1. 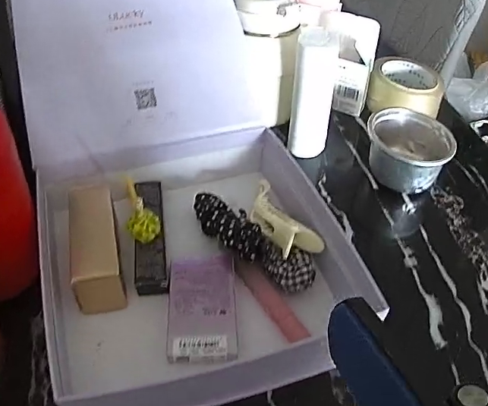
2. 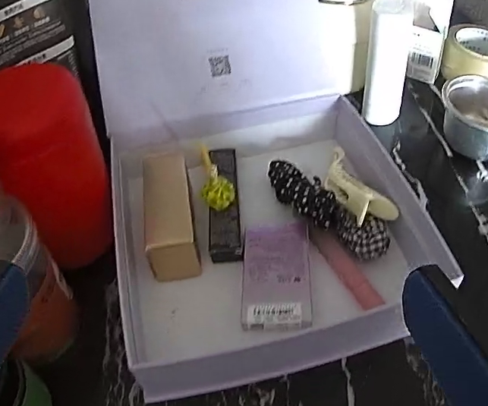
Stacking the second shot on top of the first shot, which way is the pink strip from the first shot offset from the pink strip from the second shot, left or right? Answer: Left
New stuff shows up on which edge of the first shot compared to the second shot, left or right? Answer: Right
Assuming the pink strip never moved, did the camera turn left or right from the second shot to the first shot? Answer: Right
